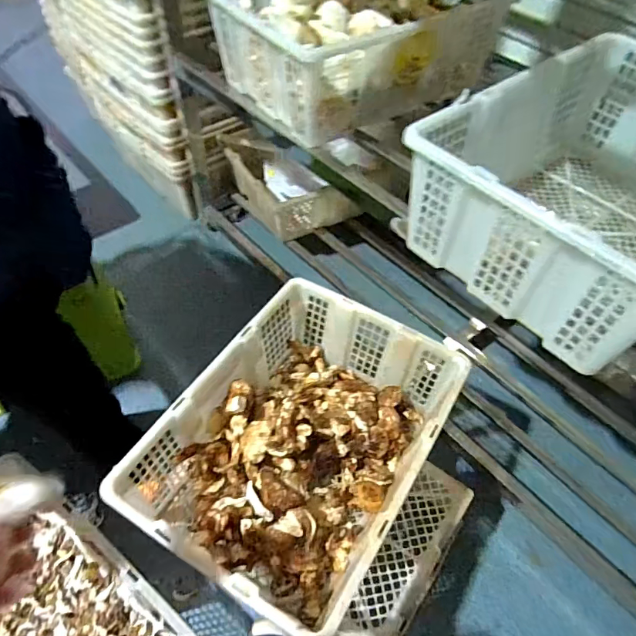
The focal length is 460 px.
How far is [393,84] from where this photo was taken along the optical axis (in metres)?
0.864

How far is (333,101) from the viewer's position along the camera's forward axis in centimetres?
79.7

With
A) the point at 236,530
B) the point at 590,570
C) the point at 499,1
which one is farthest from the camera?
the point at 499,1

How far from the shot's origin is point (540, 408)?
1044 mm

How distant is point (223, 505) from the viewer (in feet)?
2.253

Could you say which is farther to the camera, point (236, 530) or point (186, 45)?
point (186, 45)

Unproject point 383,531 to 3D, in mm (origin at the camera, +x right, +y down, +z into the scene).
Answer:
(82, 268, 547)

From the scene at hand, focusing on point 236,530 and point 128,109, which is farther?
point 128,109

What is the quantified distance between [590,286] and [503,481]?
550mm

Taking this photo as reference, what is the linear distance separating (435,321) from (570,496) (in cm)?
49.8

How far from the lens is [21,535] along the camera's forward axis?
36.9cm

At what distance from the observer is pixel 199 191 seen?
134.0 centimetres

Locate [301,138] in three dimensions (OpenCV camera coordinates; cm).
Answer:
(-3.0, -31.4, 84.6)

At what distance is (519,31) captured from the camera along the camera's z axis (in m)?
1.185

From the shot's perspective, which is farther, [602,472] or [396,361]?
[602,472]

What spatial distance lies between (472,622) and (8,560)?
0.757 meters

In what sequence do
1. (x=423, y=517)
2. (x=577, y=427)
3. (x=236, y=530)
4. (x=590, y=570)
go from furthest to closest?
(x=577, y=427), (x=590, y=570), (x=423, y=517), (x=236, y=530)

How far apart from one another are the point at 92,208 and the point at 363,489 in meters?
1.152

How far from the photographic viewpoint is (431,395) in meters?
0.813

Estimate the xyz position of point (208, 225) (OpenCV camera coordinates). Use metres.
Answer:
(-0.326, -0.268, 1.390)

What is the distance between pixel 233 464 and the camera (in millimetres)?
728

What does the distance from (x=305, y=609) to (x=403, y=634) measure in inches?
10.04

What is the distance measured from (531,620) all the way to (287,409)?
0.601 m
